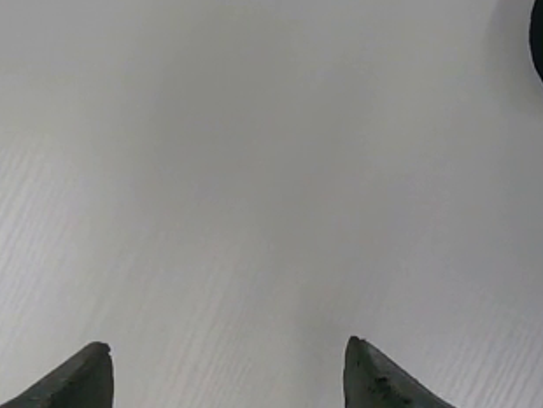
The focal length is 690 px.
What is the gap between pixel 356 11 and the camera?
12.20 inches

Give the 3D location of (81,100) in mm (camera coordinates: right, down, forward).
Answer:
(-89, -48, 323)

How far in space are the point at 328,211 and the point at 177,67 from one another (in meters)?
0.096

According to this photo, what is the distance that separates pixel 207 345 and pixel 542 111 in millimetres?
175

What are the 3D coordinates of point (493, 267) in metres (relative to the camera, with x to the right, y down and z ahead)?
(0.093, 0.027, 0.290)

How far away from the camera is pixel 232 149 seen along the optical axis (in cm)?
31.1

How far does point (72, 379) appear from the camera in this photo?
0.367 feet

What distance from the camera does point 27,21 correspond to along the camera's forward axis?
33.1 cm

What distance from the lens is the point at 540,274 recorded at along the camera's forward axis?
28.7 centimetres

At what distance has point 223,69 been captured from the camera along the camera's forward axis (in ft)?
1.035

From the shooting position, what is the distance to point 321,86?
12.15 inches

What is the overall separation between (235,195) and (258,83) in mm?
51

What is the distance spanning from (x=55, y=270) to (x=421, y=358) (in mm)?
170

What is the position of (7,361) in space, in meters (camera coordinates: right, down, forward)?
(-0.125, 0.074, 0.314)

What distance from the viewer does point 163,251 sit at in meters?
0.310

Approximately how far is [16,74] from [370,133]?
0.556 feet

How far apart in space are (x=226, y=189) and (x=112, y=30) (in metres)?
0.093

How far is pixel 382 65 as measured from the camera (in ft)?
1.003
